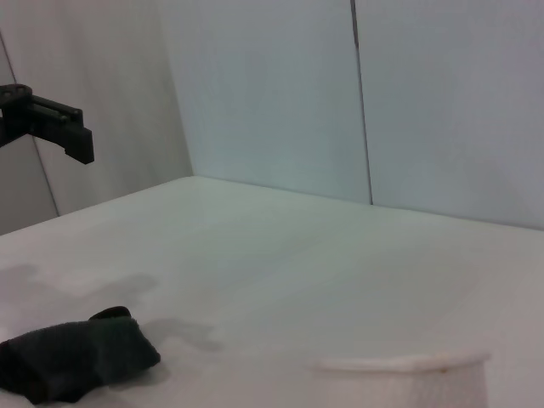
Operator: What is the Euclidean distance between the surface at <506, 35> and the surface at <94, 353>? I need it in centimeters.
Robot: 39.6 centimeters
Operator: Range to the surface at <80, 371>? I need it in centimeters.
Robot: 32.5 centimeters
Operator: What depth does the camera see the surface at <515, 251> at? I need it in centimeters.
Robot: 43.5 centimeters
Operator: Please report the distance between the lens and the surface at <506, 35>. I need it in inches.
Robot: 16.9 inches
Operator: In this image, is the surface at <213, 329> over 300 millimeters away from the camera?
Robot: Yep
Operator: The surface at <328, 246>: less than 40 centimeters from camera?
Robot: Nope
